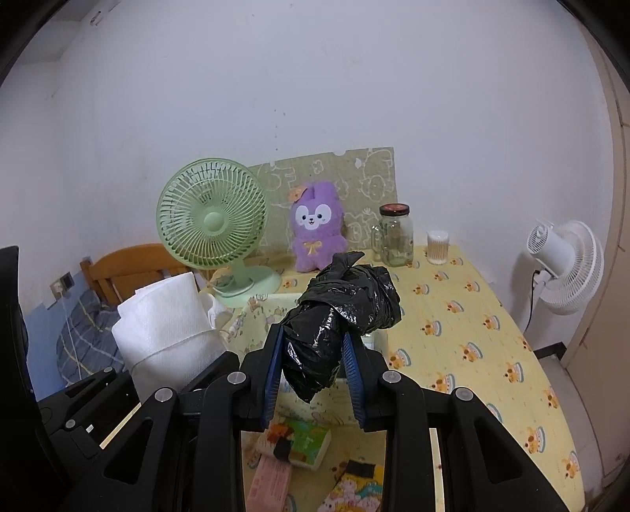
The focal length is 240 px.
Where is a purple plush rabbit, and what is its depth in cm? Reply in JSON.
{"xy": [317, 232], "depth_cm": 56.8}
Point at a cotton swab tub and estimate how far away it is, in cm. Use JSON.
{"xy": [438, 246], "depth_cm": 52.1}
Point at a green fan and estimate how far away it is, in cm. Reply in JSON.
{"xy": [213, 232], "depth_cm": 40.0}
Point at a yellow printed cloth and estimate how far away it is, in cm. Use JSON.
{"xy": [453, 335], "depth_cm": 33.5}
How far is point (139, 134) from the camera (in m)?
0.572
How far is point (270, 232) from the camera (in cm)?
69.5
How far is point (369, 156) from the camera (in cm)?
55.9
